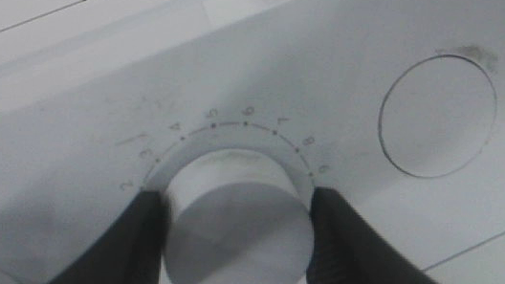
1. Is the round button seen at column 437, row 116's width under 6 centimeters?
yes
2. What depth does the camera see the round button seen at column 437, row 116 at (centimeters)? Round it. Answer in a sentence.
The distance from the camera to the round button seen at column 437, row 116 is 13 centimeters.
